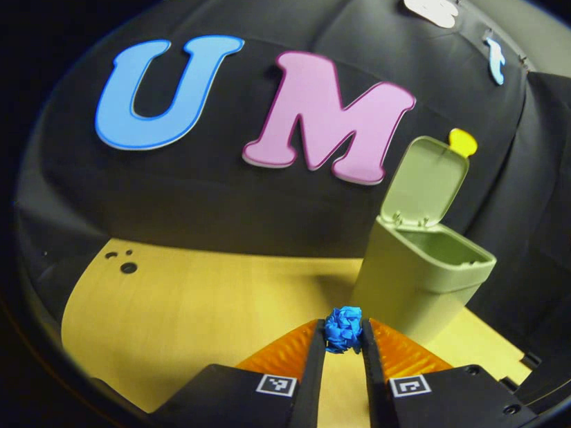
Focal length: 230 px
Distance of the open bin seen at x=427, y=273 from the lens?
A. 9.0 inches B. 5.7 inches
A. 9.0 inches
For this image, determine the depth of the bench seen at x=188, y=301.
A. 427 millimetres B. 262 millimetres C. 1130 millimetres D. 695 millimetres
A. 427 millimetres
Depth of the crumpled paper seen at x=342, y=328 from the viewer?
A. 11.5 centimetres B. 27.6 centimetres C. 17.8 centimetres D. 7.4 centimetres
A. 11.5 centimetres
